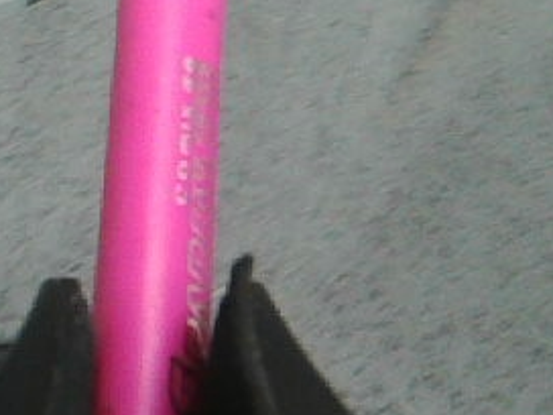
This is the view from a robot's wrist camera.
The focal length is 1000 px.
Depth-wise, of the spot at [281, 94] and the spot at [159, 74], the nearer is the spot at [159, 74].
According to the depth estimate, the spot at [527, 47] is 49.9 centimeters from the camera.
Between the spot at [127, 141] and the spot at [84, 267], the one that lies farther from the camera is the spot at [84, 267].
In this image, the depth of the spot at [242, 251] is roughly 34.4 centimeters.
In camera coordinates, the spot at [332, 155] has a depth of 39.5 centimeters.
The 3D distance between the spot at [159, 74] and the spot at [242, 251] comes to 22.6 centimeters.
